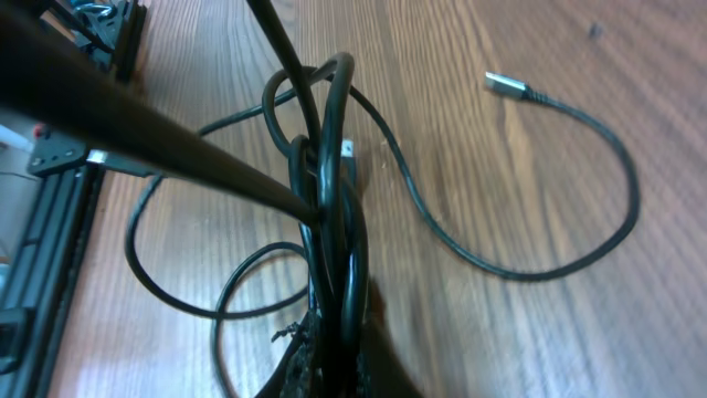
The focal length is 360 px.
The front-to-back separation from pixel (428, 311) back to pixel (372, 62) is 3.9 in.
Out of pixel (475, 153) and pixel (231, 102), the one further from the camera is pixel (231, 102).
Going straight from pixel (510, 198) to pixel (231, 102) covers 10.1 in.
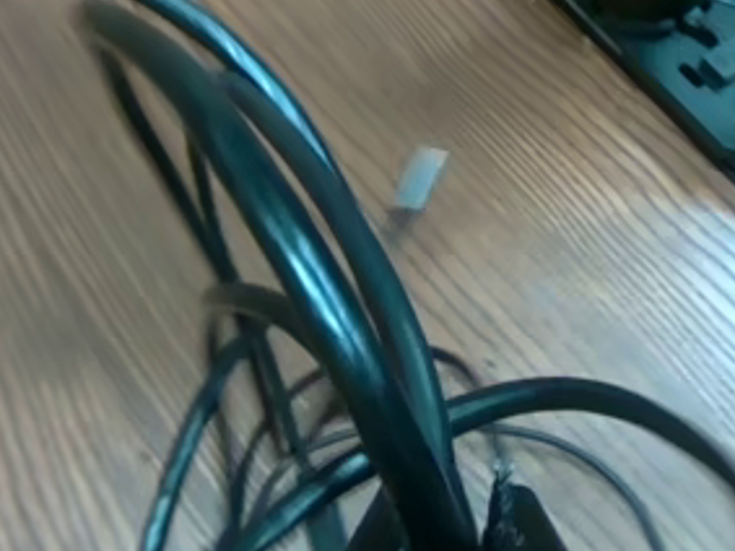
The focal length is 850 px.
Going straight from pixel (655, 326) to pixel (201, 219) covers 8.8 in.
